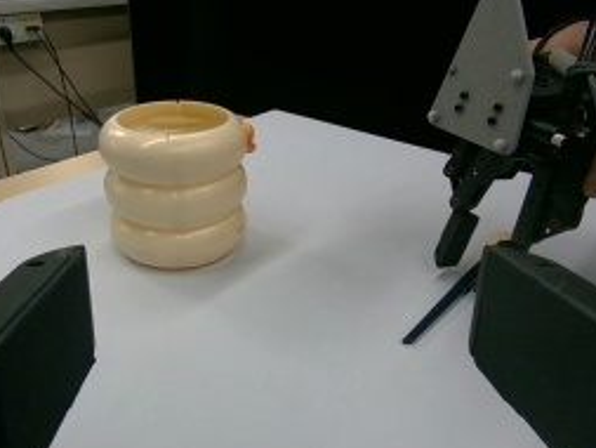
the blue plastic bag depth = blue plastic bag not found
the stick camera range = 34.3 cm
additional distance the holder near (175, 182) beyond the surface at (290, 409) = 6.4 cm
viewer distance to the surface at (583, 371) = 7.9 cm
